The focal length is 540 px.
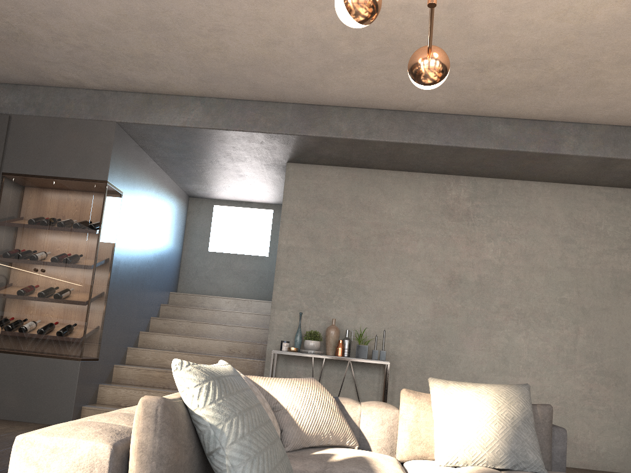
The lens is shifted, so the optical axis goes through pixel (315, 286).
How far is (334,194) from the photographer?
18.3ft

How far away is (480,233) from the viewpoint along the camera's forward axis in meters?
5.44

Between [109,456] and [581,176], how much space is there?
5185 millimetres

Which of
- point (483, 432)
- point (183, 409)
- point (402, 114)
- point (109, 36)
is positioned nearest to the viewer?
point (183, 409)

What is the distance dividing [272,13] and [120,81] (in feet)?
6.17

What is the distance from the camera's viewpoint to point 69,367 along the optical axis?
4.74 meters

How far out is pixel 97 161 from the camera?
4.96 meters

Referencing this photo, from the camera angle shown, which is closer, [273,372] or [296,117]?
[296,117]

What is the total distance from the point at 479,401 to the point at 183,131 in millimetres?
3723

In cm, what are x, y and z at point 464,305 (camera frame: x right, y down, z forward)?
(147, 19, 536)

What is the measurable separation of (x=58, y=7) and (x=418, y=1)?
2.49 meters

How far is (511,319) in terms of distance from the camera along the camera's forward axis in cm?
532

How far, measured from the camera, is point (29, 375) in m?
4.74

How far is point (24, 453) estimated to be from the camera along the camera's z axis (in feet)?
4.24

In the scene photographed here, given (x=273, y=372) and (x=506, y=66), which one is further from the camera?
(x=273, y=372)

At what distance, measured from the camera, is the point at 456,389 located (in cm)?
278

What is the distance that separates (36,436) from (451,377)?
176 inches

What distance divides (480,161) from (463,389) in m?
2.97

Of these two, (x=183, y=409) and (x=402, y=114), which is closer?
(x=183, y=409)

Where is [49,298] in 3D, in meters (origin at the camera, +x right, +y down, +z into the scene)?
(-2.36, 0.11, 4.84)

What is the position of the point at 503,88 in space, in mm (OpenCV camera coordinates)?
(1495, -1573, 4322)

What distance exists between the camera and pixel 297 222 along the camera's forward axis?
219 inches

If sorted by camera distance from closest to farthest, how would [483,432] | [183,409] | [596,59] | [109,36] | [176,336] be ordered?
[183,409], [483,432], [596,59], [109,36], [176,336]
